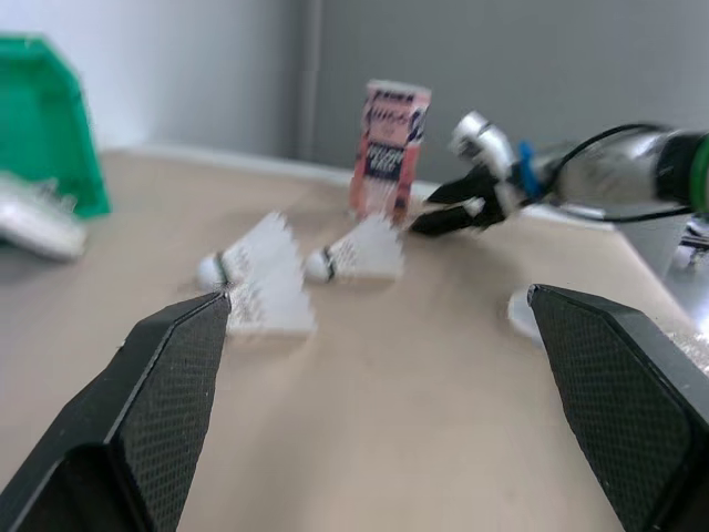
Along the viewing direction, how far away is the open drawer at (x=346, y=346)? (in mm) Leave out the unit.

not in view

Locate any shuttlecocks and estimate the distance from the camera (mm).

(x=267, y=283), 316 mm

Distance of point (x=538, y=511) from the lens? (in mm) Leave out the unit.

194

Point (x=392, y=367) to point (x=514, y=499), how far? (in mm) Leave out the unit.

103

